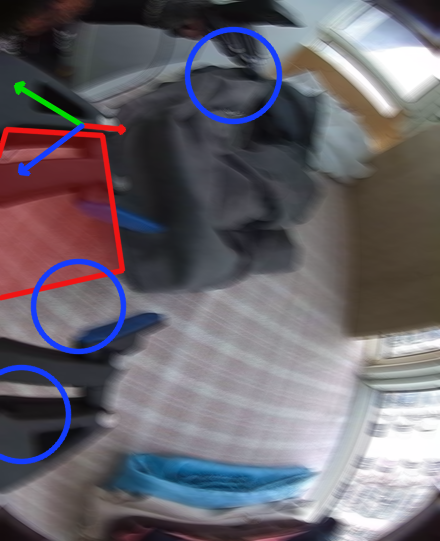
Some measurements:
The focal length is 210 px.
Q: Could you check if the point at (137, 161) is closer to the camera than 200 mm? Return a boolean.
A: True
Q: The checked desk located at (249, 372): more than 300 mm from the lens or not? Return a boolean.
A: False
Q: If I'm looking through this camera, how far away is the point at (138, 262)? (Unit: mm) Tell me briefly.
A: Approximately 137 mm.
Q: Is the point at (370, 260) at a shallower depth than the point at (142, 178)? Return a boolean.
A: False
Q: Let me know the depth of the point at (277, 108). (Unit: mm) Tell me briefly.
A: 281 mm, roughly.
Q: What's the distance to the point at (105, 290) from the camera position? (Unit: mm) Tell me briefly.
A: Approximately 159 mm.
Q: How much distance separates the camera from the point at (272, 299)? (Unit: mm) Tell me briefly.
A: That's 230 mm.
